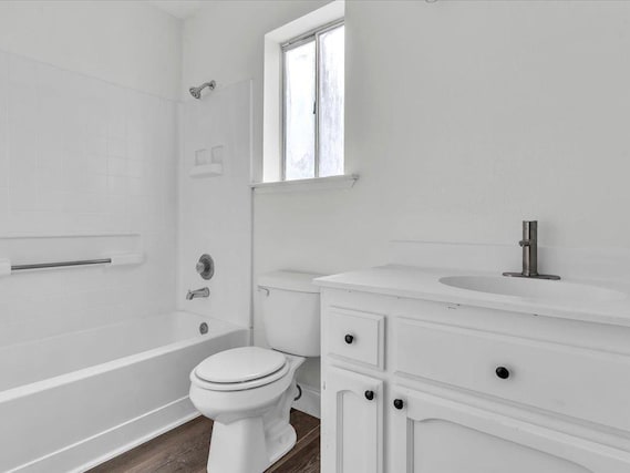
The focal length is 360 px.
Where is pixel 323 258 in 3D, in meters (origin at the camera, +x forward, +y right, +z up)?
(1.78, 0.04, -0.11)

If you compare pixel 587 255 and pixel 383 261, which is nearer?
pixel 587 255

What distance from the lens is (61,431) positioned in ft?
4.62

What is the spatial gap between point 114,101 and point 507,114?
2.15 meters

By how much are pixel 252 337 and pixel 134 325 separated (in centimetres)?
80

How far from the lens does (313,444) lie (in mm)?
1608

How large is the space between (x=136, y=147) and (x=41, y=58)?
2.10 ft

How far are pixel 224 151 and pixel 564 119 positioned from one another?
1746mm

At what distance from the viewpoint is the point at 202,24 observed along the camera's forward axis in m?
2.37

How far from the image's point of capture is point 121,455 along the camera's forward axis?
155 centimetres

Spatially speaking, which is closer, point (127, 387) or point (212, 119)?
point (127, 387)

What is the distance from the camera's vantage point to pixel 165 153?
8.16ft

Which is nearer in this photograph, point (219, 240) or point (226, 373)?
point (226, 373)

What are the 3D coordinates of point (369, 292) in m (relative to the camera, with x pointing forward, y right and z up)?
(1.06, 0.16, -0.17)

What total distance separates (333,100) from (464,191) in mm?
904

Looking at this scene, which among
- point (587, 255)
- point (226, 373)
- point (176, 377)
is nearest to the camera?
point (587, 255)

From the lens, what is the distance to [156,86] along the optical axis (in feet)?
7.87

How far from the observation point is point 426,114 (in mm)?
1460

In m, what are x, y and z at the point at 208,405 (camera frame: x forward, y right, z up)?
(1.33, -0.39, -0.63)

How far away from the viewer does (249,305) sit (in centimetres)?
211

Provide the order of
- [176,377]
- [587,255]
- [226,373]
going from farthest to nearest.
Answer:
[176,377] → [226,373] → [587,255]

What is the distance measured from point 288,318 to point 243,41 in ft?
5.38

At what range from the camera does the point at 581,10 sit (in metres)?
1.15
